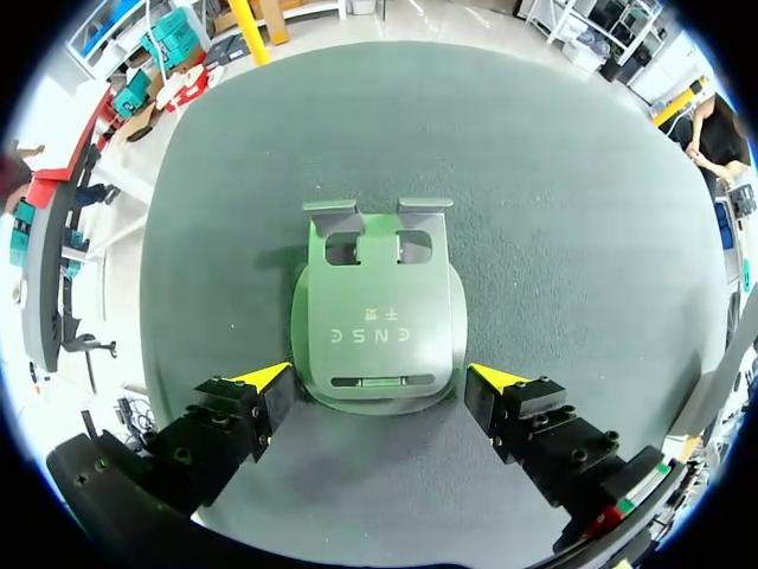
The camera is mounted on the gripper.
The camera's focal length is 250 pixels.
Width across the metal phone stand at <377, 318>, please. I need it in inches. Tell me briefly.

To fit around the metal phone stand at <377, 318>, the fingers should spread 3.3 inches.

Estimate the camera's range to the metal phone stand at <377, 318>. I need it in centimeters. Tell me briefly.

The camera sees the metal phone stand at <377, 318> at a depth of 9.7 centimeters.

